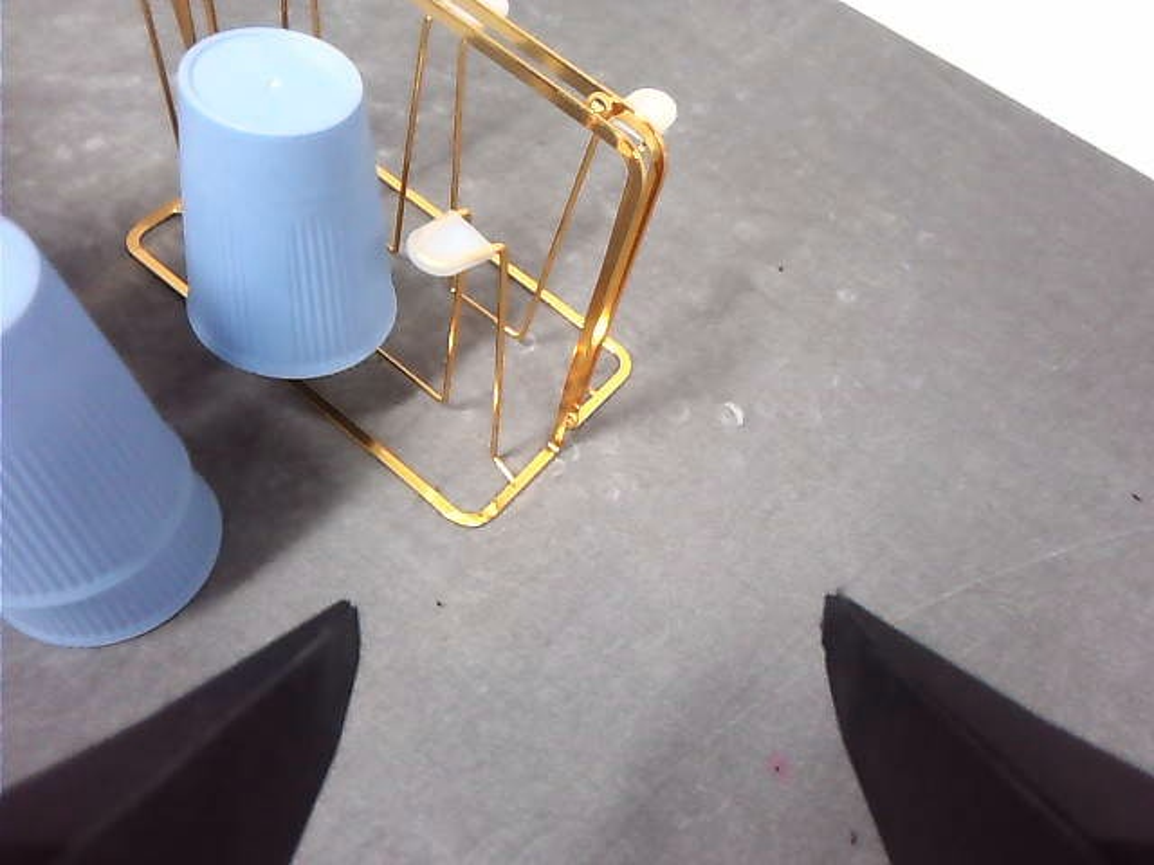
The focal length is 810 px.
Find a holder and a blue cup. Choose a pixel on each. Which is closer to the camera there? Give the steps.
Holder: at (446, 247), depth: about 24.6 cm
Blue cup: at (291, 280), depth: about 28.9 cm
Compare the depths: 24.6 < 28.9
Closer: holder
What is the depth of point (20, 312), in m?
0.19
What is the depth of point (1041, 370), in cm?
47.3
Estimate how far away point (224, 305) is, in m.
0.30
